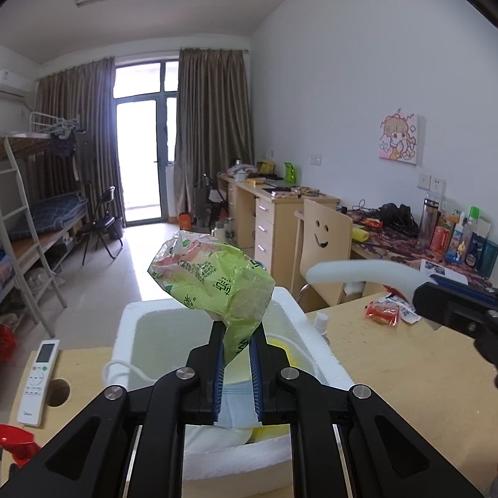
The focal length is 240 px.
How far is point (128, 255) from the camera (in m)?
2.465
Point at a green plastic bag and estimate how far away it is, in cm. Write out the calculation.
Position in the image: (203, 272)
Edge pixels: (190, 308), (249, 257)
Size in pixels = sqrt((249 - 190)**2 + (308 - 257)**2) = 78 px
Actual size ~ 3.7 cm
Depth = focal length * actual size / size in pixels = 240 * 3.7 / 78 = 11.4 cm
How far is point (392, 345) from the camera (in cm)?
36.5
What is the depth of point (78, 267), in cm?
217.2
